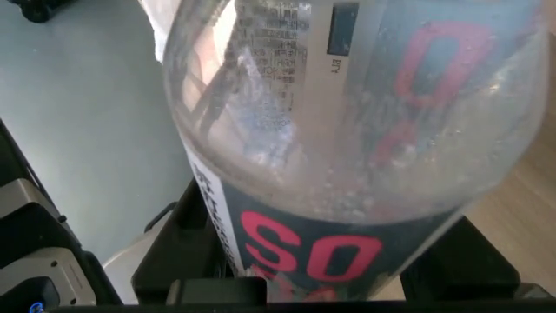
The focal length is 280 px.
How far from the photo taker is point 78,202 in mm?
1194

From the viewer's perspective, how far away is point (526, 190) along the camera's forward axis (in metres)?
0.373

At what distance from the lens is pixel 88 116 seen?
133.2 centimetres

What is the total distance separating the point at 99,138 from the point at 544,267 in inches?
59.56

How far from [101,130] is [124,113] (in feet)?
0.437

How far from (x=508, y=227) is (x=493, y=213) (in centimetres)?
2.2

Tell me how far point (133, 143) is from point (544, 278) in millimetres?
1421

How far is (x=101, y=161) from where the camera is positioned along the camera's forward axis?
1.274 metres

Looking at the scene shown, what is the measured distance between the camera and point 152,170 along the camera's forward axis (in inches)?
50.64

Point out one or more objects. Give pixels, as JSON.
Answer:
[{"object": "bottle", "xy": [348, 130]}]

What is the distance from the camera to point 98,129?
132.1 centimetres

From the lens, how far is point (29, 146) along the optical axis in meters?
1.204

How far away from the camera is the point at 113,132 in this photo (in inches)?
52.45

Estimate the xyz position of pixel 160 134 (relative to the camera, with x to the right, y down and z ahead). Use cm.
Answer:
(-55.3, -10.4, 135.5)

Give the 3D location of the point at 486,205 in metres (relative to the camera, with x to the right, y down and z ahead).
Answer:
(0.278, 0.065, 0.369)
